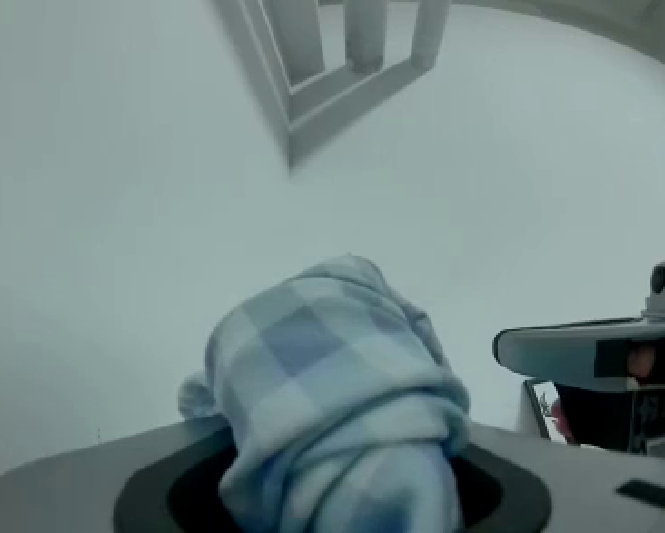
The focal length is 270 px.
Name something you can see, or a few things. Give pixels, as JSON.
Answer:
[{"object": "bunched blue-and-white checked cloth", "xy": [338, 419]}]

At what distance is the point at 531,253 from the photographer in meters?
0.68

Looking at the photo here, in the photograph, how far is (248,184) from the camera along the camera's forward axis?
450 mm

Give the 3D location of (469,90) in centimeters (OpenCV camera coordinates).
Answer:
(48.1, -62.9, 82.1)

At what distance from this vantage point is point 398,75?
85.8cm

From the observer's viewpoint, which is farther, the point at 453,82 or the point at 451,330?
the point at 453,82

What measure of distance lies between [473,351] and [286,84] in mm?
1004

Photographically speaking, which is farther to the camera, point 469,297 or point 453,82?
point 453,82

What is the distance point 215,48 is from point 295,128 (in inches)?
20.98

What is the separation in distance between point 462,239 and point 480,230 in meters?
0.06

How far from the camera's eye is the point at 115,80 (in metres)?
0.15

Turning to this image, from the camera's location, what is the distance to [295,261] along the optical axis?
2.426 ft

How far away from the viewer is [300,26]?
0.70 meters

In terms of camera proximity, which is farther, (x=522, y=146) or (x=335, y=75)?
(x=335, y=75)

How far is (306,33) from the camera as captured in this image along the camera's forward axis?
0.73 m

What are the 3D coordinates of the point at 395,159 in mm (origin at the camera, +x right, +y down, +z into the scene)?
(187, -323, 783)

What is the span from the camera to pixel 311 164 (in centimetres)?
80.4

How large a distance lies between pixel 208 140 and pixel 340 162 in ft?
1.77
